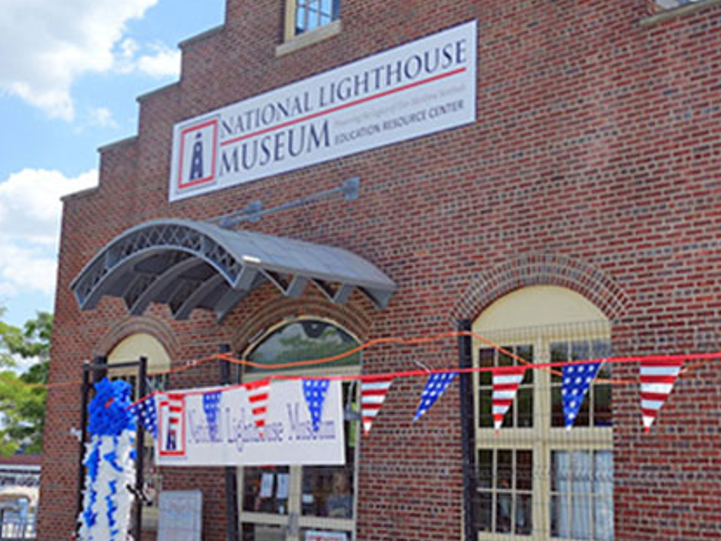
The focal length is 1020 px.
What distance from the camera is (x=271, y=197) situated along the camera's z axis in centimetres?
1385

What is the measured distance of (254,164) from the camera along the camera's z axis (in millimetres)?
14248

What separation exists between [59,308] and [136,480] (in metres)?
8.29

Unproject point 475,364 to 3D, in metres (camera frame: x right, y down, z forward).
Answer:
(1.23, 1.01, 10.91)

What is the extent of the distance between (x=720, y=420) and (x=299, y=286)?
470 cm

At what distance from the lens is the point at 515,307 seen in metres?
10.5

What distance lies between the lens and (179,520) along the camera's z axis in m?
14.1

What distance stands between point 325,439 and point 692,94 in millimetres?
4566

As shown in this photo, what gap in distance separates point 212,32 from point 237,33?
52 cm

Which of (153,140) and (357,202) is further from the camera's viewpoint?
(153,140)

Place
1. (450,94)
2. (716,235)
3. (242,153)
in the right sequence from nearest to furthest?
(716,235) < (450,94) < (242,153)

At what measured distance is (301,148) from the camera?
13495 millimetres

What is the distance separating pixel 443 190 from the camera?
1146 cm

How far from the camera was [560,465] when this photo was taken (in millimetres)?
9954

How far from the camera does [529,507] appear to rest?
10.1m

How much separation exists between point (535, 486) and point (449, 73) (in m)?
4.72

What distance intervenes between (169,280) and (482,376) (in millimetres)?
4572

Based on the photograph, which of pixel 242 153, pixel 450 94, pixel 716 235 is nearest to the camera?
pixel 716 235

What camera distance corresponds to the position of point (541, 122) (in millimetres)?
10534

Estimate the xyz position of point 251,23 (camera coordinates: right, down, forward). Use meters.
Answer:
(-1.56, -3.54, 14.80)

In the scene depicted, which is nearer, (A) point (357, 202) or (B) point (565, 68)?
(B) point (565, 68)

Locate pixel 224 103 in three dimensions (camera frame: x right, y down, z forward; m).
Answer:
(-1.95, -2.41, 14.93)

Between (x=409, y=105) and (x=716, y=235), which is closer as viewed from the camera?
(x=716, y=235)
